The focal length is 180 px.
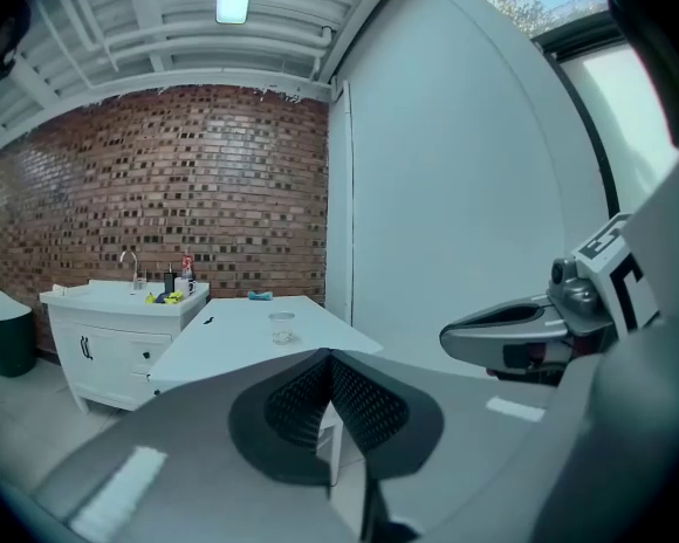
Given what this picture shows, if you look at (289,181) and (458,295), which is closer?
(458,295)

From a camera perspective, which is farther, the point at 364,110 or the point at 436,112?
the point at 364,110

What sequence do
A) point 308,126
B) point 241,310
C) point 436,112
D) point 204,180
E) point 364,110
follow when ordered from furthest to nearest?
point 308,126 > point 204,180 > point 364,110 > point 241,310 > point 436,112

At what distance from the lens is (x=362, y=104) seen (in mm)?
837

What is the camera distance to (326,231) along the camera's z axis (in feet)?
4.408

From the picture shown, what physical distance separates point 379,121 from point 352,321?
110.3 cm

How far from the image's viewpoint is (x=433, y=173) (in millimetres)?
528

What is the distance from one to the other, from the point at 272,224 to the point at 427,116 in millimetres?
1088

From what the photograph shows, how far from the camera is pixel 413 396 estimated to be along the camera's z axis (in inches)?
2.18

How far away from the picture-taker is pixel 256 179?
1091 millimetres

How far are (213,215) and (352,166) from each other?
3.174 feet

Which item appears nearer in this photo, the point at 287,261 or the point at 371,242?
the point at 371,242

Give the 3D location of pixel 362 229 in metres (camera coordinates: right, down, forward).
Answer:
(0.122, -0.219, 0.912)

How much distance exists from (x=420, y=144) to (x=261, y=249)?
43.14 inches

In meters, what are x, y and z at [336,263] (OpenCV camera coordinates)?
(-0.020, -0.052, 1.201)

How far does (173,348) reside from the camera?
34.7 cm

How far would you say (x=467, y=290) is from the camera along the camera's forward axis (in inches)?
18.09

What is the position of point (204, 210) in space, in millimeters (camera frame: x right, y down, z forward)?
(-906, -408, 957)

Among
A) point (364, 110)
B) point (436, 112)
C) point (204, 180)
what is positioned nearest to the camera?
point (436, 112)

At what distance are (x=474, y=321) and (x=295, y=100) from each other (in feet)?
6.310

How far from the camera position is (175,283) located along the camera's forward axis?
774mm

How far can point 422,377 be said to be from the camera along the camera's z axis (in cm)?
6.7

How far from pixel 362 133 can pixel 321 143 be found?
57.1 centimetres
